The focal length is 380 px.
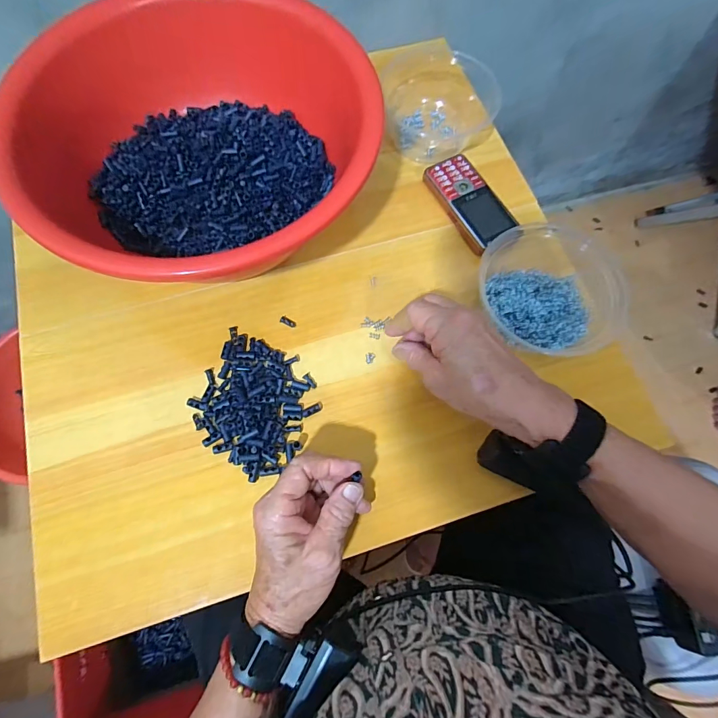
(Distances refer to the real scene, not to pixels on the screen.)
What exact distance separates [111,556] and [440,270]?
0.43 meters

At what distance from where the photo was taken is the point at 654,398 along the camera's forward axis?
96.6 cm

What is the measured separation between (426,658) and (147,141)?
55.8 cm

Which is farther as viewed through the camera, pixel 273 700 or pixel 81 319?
pixel 81 319

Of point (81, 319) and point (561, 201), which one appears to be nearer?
point (81, 319)

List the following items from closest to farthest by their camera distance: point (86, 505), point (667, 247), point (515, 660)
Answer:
point (515, 660), point (86, 505), point (667, 247)

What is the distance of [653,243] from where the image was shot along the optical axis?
1114 millimetres

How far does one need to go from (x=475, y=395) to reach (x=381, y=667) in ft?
0.68

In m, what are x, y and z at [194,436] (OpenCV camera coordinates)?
(-0.165, 0.078, 0.372)

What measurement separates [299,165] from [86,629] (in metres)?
0.49

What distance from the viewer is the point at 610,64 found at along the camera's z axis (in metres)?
0.73

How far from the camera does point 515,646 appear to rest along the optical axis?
0.920 ft

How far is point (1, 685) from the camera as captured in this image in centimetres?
68.1

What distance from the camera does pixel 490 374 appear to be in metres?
0.29

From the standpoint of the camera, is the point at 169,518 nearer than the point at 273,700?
No

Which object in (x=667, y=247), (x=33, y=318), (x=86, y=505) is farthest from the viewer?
(x=667, y=247)

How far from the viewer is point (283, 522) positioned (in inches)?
10.84

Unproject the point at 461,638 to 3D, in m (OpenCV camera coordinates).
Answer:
(0.076, 0.212, 0.294)

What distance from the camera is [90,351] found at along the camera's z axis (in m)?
0.39

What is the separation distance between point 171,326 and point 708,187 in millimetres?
1504

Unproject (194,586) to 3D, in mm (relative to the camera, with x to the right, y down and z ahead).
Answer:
(-145, 200, 327)

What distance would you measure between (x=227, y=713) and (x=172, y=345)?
31.8 centimetres

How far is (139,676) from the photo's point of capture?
64.0 cm
